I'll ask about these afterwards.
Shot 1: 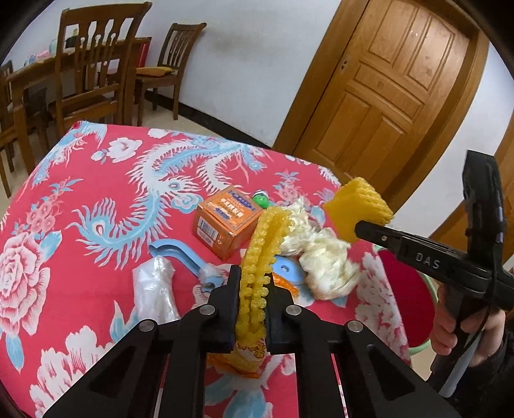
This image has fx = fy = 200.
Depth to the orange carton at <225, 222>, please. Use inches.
~6.5 in

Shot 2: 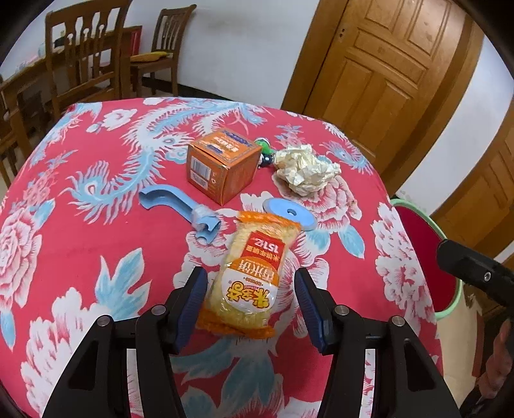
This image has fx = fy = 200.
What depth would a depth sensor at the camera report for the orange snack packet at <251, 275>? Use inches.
~4.6 in

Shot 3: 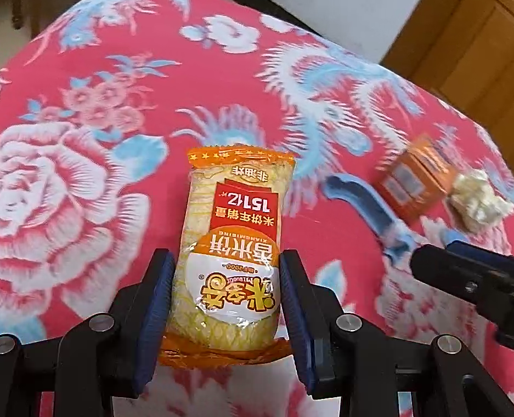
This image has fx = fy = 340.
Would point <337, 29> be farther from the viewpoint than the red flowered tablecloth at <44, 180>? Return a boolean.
true

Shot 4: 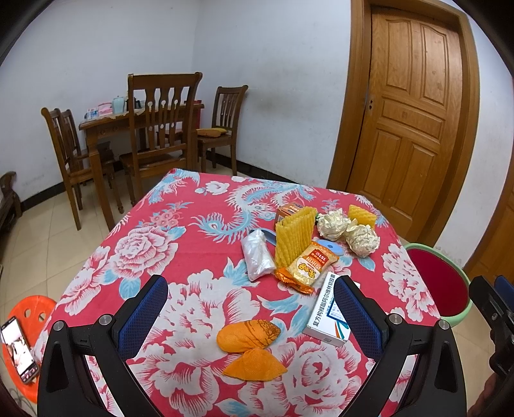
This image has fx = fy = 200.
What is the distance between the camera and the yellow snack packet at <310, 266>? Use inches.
~9.7 in

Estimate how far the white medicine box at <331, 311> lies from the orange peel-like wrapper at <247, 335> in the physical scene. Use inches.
~3.8 in

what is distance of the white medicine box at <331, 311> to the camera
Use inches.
~7.6 in

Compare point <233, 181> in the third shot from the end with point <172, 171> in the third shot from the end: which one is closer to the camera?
point <233, 181> in the third shot from the end

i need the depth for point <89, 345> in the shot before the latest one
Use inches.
~2.7 in

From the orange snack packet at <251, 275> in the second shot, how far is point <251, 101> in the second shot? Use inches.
~58.1 in

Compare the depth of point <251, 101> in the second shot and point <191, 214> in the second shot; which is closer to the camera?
point <191, 214> in the second shot

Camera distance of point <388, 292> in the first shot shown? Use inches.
~9.2 in

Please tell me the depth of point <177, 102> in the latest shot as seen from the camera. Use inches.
~34.7 in

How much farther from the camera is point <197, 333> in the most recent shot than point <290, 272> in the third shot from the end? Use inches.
1.1 in

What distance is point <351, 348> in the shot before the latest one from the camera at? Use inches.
~3.0 in

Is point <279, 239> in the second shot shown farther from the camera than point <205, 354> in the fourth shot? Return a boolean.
false

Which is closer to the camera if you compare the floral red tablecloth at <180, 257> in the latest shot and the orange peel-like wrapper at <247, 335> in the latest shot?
the orange peel-like wrapper

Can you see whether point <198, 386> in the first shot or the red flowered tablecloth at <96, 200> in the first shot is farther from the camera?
the red flowered tablecloth at <96, 200> in the first shot

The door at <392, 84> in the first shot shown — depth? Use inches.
~33.5 in

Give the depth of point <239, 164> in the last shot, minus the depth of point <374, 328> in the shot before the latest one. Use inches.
77.7 in

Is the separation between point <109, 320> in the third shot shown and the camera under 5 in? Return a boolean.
true

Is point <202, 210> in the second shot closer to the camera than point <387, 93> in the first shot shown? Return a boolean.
true

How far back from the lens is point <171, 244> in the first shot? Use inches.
~6.5 in

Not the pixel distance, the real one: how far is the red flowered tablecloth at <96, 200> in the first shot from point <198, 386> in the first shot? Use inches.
~9.0 in

